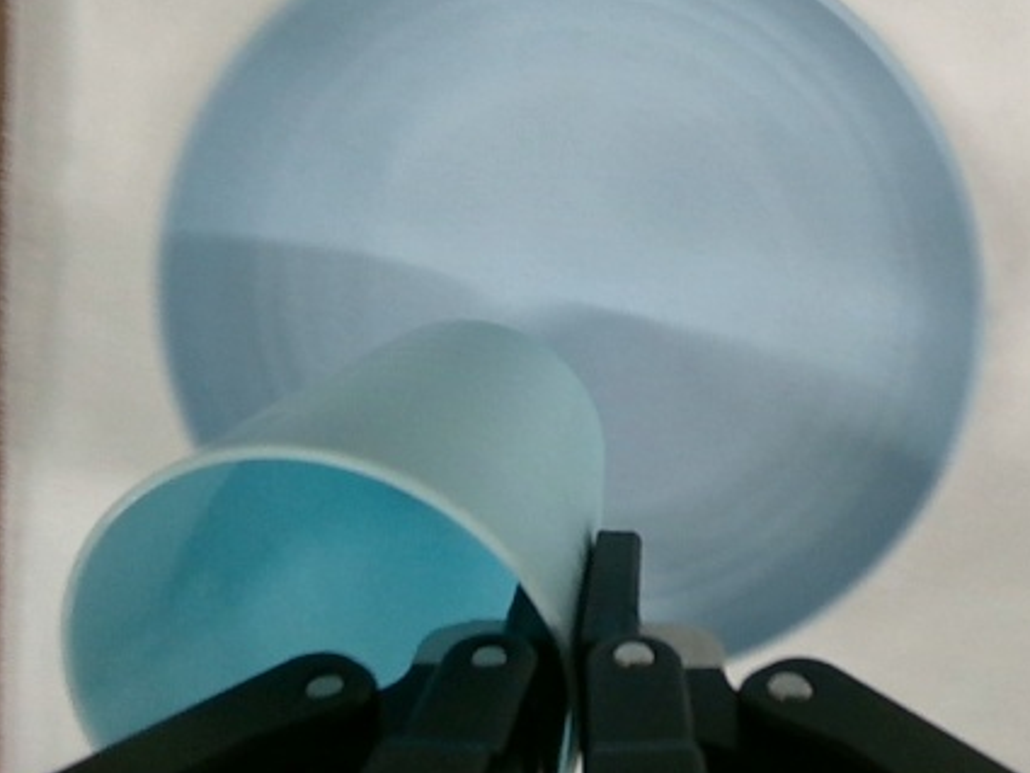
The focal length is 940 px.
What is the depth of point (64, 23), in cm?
23.0
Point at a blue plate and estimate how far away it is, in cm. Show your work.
Location: (582, 124)
Opposite edges: (216, 89), (969, 386)
Size in the image = √((969 - 216)² + (386 - 89)²) = 809 px
Actual size ≈ 20.2 cm
Distance from the camera = focal length × actual size / size in the image = 940 × 20.2 / 809 = 23.5 cm
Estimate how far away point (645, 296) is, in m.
0.24
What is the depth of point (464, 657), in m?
0.12
